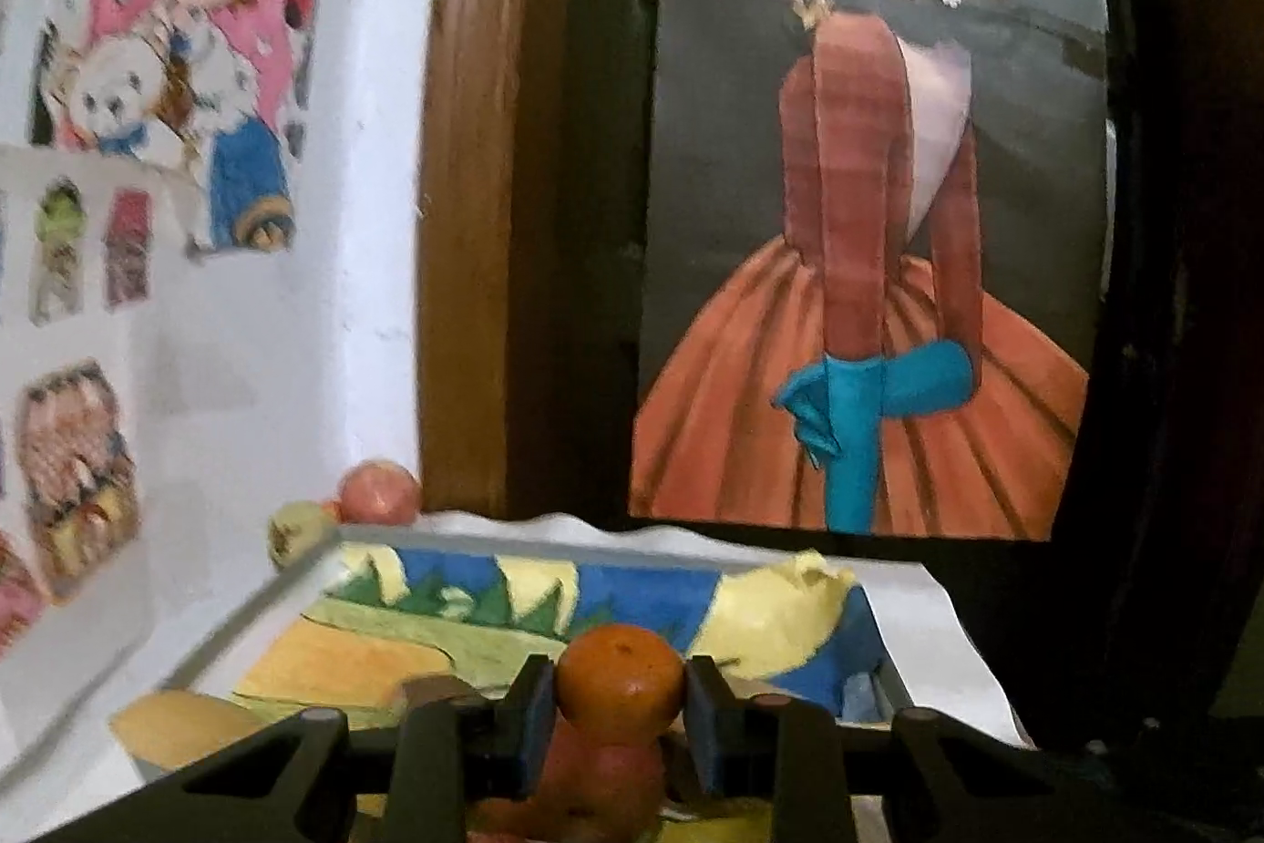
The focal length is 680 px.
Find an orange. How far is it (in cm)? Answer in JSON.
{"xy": [620, 680], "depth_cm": 13.9}
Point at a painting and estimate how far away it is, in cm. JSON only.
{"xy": [893, 166], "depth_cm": 65.0}
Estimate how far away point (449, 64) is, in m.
0.449
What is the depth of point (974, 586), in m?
0.836
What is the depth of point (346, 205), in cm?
49.0
